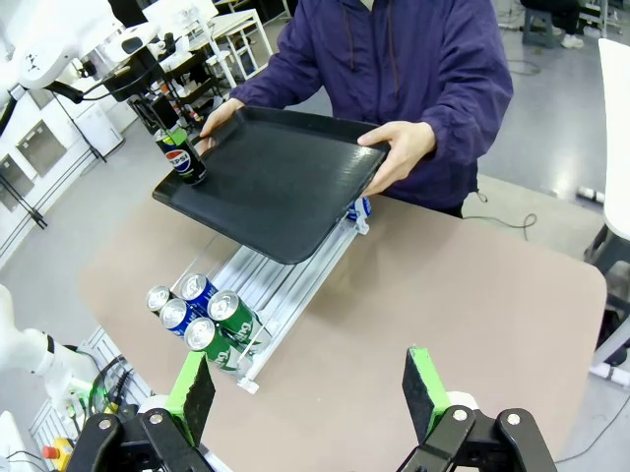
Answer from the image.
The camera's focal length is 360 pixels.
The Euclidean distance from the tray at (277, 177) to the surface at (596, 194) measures 1.661 meters.
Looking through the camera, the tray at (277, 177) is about 0.563 meters away.
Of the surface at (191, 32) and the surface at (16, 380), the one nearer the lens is the surface at (16, 380).
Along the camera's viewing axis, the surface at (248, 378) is 0.625 meters out.
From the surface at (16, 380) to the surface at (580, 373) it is 3.099 meters.
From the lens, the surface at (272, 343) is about 0.640 meters away.
